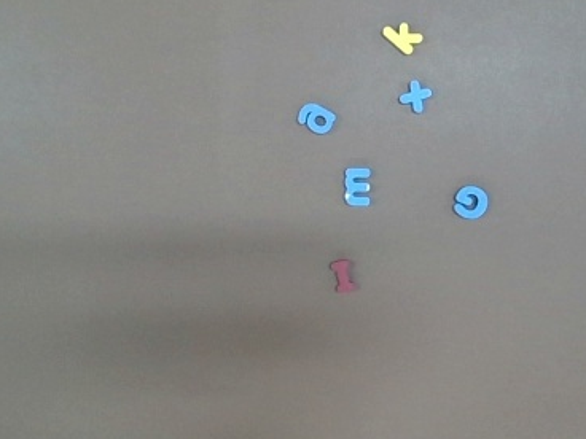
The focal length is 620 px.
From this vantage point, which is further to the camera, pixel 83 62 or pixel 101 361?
pixel 101 361

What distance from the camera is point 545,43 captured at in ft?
1.84

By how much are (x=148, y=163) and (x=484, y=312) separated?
0.36m

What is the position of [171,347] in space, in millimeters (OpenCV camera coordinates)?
(-123, 132, 642)

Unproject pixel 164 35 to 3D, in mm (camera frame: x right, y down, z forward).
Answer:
(-120, -174, 602)

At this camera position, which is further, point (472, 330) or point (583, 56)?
point (472, 330)

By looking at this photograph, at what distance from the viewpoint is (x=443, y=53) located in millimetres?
574

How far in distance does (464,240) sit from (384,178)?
100 mm

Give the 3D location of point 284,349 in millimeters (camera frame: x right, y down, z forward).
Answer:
(-8, 133, 629)

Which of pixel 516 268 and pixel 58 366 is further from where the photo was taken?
pixel 58 366

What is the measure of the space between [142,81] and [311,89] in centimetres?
16.2

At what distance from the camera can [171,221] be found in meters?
0.62

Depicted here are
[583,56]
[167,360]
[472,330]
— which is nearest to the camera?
[583,56]

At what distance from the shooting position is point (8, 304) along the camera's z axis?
2.151 ft

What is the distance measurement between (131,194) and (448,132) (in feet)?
1.03

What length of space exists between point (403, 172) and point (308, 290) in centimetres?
15.1

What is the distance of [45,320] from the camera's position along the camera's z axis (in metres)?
0.65

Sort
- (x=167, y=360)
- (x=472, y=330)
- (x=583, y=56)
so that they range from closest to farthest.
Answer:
(x=583, y=56)
(x=472, y=330)
(x=167, y=360)

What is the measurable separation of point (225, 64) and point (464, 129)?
0.773 ft

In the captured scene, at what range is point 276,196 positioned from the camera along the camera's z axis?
1.999ft

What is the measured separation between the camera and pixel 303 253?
0.61m

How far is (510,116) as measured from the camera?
0.57 m

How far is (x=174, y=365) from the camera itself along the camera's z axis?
0.64 meters
